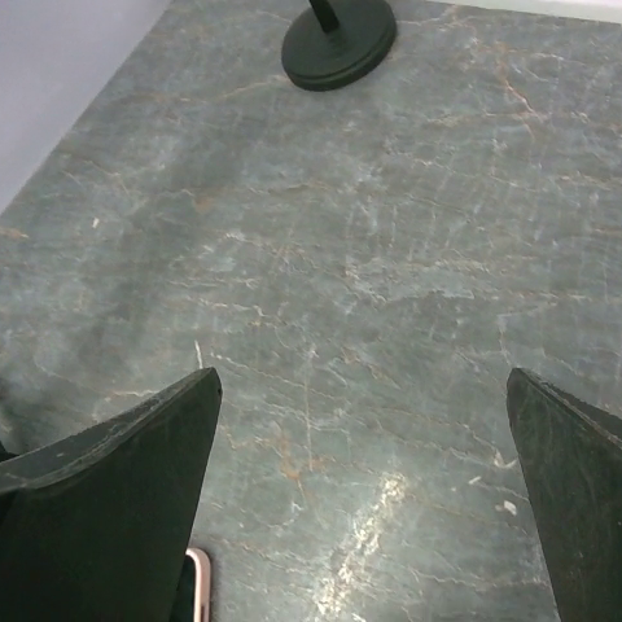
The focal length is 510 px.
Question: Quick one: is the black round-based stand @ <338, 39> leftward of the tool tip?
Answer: yep

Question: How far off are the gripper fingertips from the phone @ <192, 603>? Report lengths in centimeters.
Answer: Distance is 23.9 cm.

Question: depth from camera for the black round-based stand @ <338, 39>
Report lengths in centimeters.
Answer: Looks like 45.3 cm.

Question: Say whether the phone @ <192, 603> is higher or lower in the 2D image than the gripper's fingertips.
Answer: The phone @ <192, 603> is lower in the 2D image.

